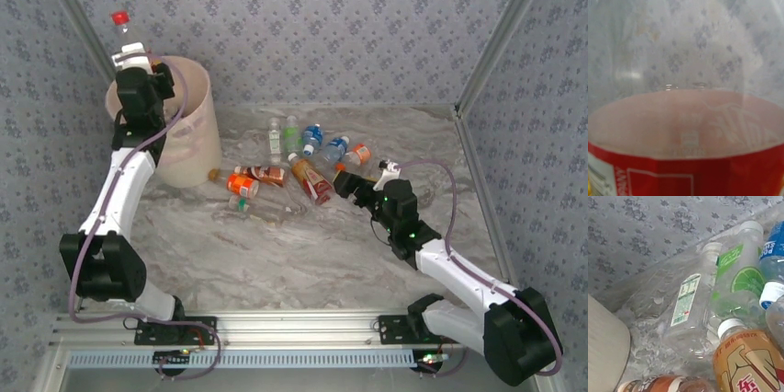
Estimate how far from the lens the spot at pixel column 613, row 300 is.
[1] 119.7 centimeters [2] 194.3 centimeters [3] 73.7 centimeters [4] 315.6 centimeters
3
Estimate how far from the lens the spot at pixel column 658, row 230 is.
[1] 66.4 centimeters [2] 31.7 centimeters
1
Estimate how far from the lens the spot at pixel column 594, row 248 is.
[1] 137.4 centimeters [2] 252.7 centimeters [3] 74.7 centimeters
3
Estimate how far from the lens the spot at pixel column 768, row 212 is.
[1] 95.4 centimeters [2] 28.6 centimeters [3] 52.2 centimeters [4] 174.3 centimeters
3
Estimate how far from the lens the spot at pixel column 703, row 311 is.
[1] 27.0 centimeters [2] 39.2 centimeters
2
